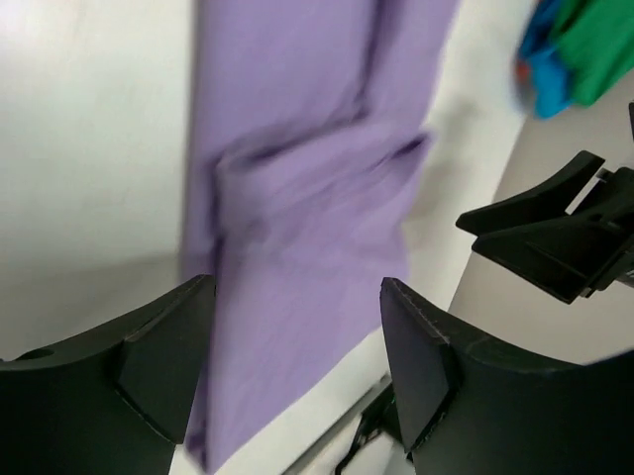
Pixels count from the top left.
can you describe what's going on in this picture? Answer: a purple piece of fabric is lying folded and wrinkled across a white table, with two black gripper fingers reaching in from the bottom. another black gripper-like part comes in from the right, and some blue and green cloth is bunched up in the top right.
camera to the lavender t-shirt at (297, 198) distance pls Answer: 21.0 centimetres
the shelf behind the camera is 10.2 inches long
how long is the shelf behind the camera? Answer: 10.2 inches
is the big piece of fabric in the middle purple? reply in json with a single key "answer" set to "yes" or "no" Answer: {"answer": "yes"}
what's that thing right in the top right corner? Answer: a bunched-up green cloth
From pixel (457, 111), how far is pixel (296, 330)? Answer: 26.0 centimetres
Taking depth into account, what's the distance between the lavender t-shirt at (297, 198) and pixel (571, 74)? Answer: 48.4 centimetres
